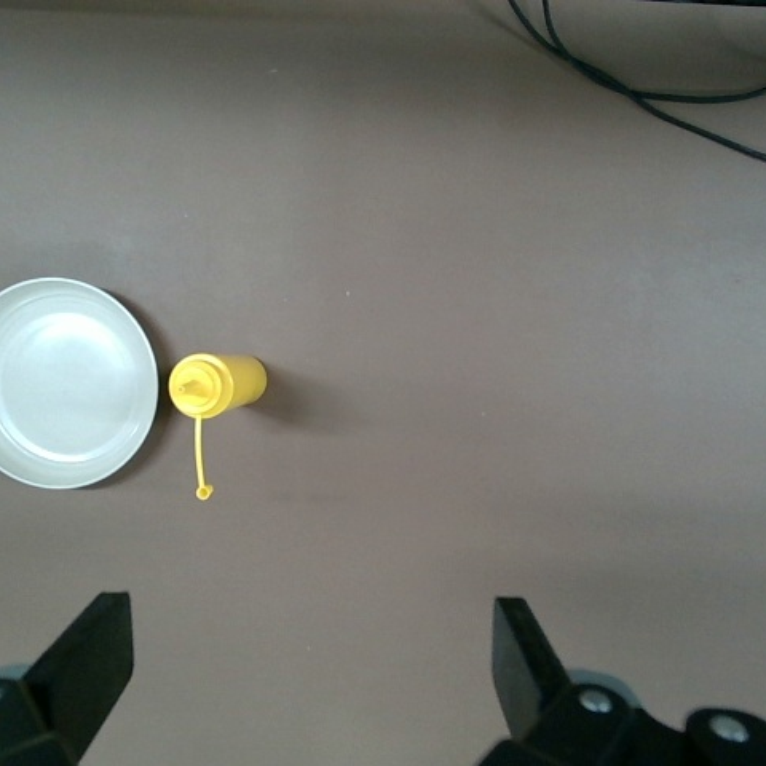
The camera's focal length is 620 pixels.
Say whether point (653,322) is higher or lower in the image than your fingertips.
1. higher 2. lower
1

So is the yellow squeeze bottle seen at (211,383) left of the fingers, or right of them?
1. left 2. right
1

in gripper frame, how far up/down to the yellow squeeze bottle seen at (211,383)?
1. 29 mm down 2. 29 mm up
2

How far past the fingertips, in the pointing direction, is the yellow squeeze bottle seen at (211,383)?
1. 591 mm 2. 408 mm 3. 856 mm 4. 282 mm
4

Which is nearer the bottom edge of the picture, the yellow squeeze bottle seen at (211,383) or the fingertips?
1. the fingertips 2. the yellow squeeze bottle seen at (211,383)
1

